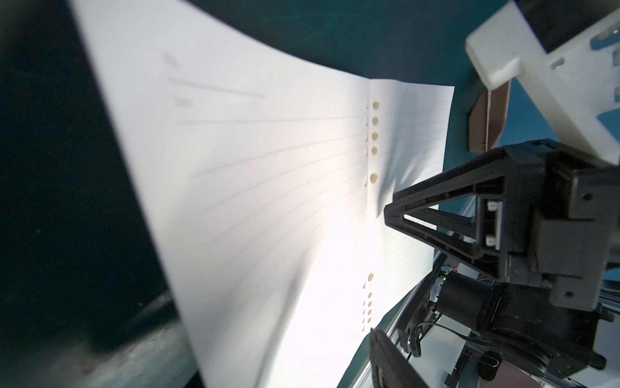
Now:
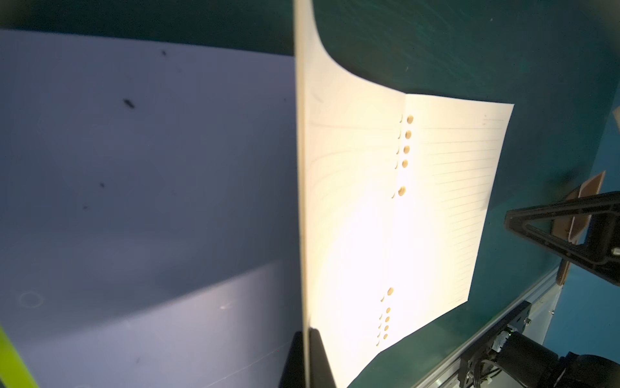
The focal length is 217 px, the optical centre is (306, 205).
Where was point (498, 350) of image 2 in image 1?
[435, 300]
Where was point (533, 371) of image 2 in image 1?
[472, 315]
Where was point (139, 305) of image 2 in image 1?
out of view
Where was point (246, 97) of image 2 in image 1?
out of view
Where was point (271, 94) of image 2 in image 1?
out of view
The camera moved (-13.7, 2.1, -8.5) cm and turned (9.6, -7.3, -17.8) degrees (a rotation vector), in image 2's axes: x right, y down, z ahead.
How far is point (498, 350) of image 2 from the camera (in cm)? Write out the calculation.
Match in image 1: (435, 300)
Lens distortion: small, but non-square pixels can throw off triangulation
Depth by eye: about 34.9 cm
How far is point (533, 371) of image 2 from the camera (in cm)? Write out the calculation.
Match in image 1: (472, 315)
Lens distortion: small, but non-square pixels can throw off triangulation
Depth by eye: about 31.5 cm
